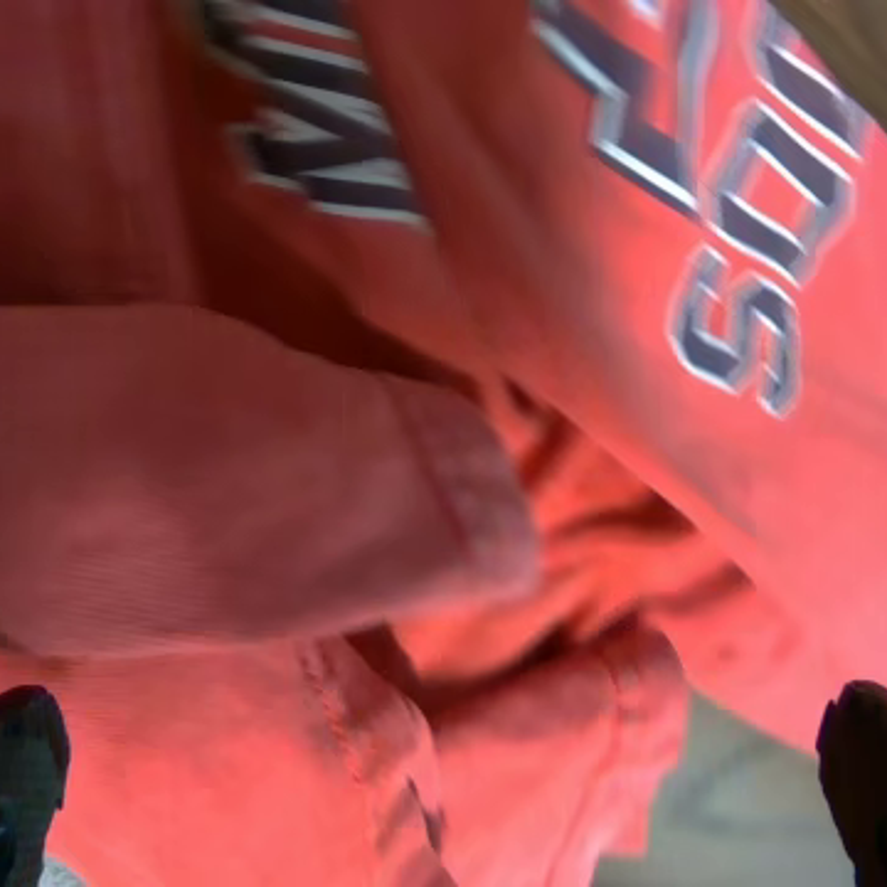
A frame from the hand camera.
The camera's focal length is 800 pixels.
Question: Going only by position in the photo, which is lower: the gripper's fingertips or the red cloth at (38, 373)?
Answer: The gripper's fingertips

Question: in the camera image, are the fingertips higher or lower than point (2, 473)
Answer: Lower

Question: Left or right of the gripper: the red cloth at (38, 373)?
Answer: Left

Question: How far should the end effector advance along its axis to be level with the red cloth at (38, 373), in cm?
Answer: 2 centimetres

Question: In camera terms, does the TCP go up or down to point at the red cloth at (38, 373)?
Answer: Up

